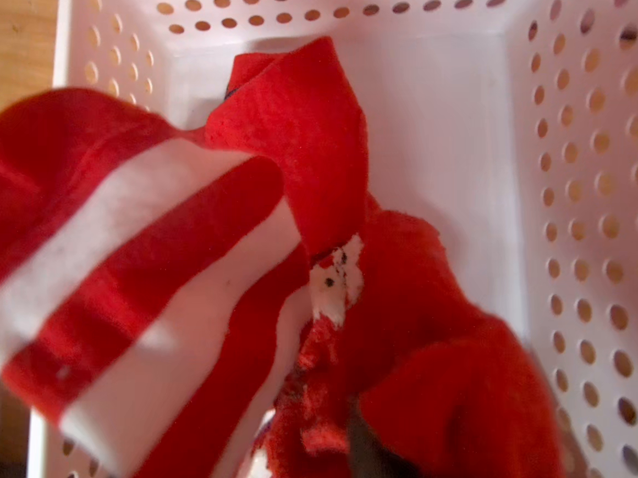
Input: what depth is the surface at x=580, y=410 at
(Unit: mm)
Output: 171
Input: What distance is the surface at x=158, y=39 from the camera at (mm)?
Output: 186
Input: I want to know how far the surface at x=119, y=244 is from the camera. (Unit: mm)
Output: 62
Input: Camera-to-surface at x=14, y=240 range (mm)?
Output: 59
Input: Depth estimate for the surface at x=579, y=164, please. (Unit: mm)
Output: 163
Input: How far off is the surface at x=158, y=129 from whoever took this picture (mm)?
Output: 73
